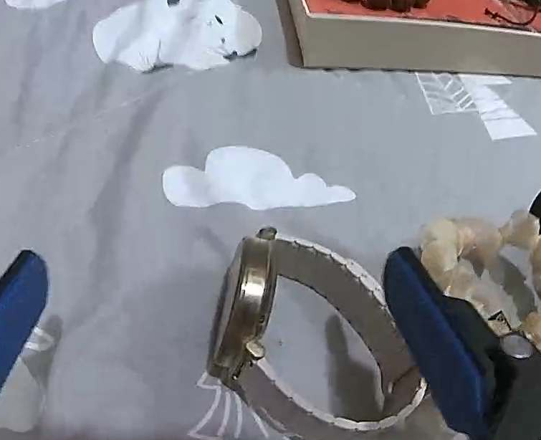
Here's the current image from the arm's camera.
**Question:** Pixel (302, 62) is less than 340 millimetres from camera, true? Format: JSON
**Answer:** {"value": true}

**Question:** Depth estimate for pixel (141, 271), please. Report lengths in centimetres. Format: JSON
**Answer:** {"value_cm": 16.4}

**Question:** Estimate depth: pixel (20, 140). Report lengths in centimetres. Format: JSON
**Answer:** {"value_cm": 19.6}

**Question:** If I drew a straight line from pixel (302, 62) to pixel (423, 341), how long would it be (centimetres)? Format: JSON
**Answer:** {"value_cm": 19.5}

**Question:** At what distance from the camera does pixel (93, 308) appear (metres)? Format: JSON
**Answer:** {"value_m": 0.153}

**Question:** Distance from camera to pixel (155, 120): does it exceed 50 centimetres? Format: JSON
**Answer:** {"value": false}

